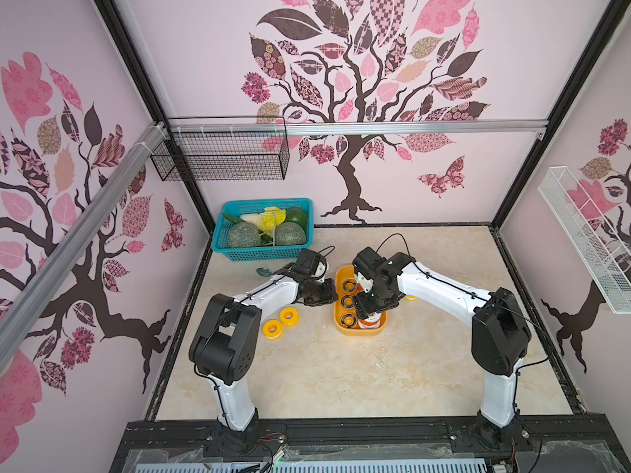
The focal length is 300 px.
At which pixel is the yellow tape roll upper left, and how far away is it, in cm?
(289, 317), 95.9 cm
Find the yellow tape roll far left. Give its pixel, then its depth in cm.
(272, 330), 93.3 cm
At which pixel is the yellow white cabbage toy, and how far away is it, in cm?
(266, 221), 113.1 cm
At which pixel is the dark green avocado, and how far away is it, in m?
(297, 214), 1.158 m
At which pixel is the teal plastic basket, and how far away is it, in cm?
(222, 248), 108.7 cm
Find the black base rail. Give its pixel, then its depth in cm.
(196, 450), 73.4 cm
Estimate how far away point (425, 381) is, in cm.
84.5
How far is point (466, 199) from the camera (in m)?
1.197
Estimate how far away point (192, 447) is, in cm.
74.4
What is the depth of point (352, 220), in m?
1.269
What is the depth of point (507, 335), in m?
0.520
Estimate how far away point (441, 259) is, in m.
1.130
